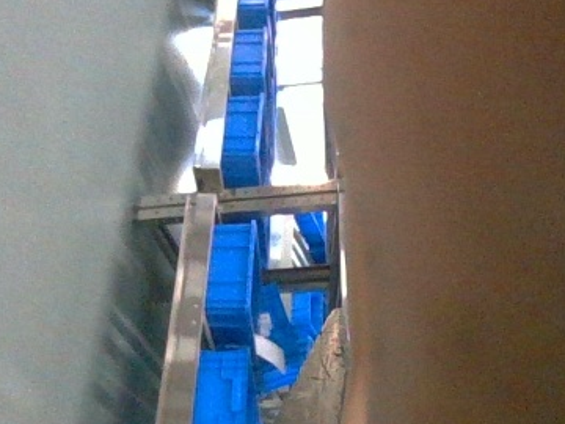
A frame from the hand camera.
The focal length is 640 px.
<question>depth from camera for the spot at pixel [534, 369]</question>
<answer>About 5.2 cm from the camera.</answer>
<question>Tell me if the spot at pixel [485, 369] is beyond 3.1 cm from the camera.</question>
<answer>Yes</answer>
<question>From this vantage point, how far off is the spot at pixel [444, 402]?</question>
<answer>The spot at pixel [444, 402] sits about 5.9 cm away.</answer>
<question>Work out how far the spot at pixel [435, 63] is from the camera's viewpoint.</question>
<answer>That's 4.8 cm.</answer>
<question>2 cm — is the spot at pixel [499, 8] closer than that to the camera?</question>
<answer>No</answer>
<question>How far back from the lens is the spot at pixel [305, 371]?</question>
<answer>Its depth is about 8.9 cm.</answer>
